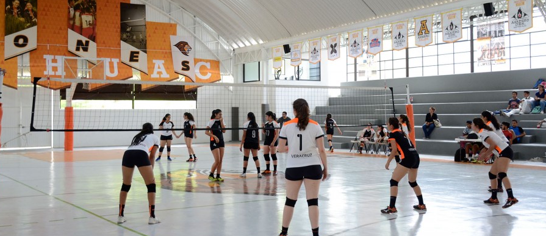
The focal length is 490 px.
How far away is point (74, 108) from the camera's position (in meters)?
27.0

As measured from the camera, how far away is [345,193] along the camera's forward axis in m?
9.72

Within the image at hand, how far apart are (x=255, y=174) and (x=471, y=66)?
1565 cm

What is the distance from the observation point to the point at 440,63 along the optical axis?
25.3 meters

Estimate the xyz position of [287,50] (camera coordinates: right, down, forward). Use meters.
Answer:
(0.76, -3.68, 26.31)

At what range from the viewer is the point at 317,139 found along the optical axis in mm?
5740

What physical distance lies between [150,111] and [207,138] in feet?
14.9

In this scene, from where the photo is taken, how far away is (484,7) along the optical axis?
679 inches

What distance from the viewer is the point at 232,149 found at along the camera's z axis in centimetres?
2419

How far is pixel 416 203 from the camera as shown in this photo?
834 centimetres

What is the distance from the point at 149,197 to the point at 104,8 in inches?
892

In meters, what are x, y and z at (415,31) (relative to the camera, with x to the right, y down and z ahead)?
(5.66, -3.45, 19.25)

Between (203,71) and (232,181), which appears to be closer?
(232,181)

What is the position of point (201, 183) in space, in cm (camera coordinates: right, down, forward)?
(-165, 151, 1118)

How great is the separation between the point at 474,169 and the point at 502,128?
3210 millimetres

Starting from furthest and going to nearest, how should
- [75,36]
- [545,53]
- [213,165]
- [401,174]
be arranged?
[75,36] → [545,53] → [213,165] → [401,174]

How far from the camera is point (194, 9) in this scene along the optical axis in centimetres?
2927

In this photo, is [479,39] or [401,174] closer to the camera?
[401,174]

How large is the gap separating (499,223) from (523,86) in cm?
1719

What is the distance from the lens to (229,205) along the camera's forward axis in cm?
837

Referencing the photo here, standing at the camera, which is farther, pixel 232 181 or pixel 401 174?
pixel 232 181

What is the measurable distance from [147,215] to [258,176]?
5.12 metres

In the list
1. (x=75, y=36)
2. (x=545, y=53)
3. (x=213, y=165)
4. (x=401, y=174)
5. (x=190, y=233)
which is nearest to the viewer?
(x=190, y=233)
